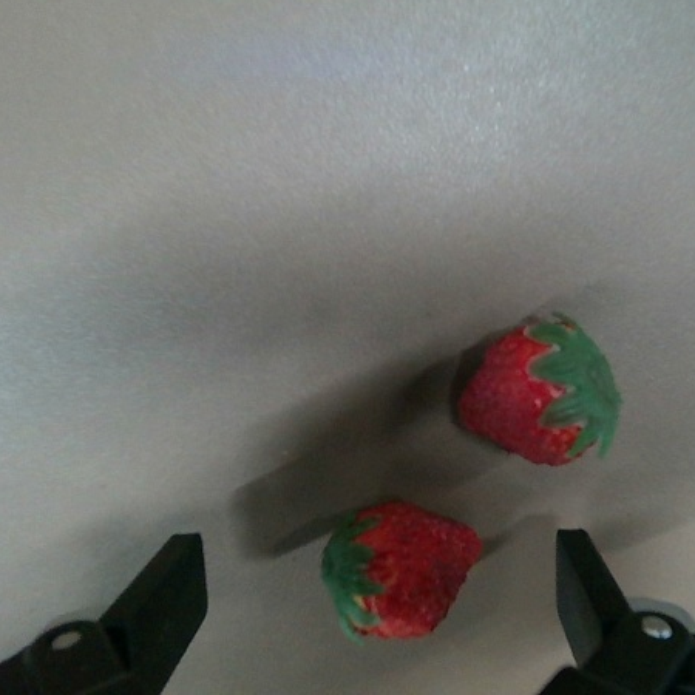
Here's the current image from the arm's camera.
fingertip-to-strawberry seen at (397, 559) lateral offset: 0.5cm to the right
